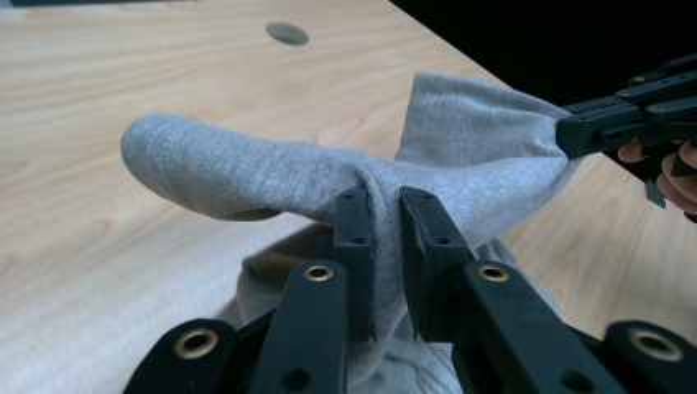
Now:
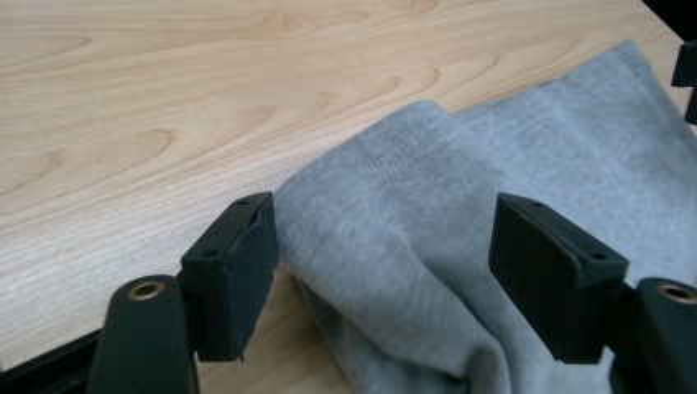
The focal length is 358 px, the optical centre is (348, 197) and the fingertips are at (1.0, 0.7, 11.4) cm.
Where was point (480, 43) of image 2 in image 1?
[348, 110]
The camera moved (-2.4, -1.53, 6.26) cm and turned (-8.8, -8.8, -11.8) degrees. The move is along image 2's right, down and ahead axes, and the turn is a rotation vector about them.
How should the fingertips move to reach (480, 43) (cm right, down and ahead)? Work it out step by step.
Match in image 1: (348, 110)
Lens distortion: small
Corrected for the turn = (348, 110) rotated by (8.8, 8.8, 11.8) degrees = (430, 55)
Disparity in x = 430 - 480 = -50 px
Pixels from centre = 430 - 348 = 82 px
Depth = (focal length * move right - pixels from centre * move ahead) / disparity = (358 * (-2.4) - 82 * 6.26) / (-50) = (-859.2 - 513.32) / (-50) = -1372.52 / (-50) = 27.5 cm
Right of the camera = (x - centre x) * depth / focal length = (480 - 348) * 27.5 / 358 = 10.1 cm
Down from the camera = (y - centre y) * depth / focal length = (43 - 197) * 27.5 / 358 = -11.8 cm
Offset = (right, down, depth) - fingertips = (10.1, -11.8, 27.5) - (1.0, 0.7, 11.4) = (9.1, -12.5, 16.1) cm
Between the fingers? no
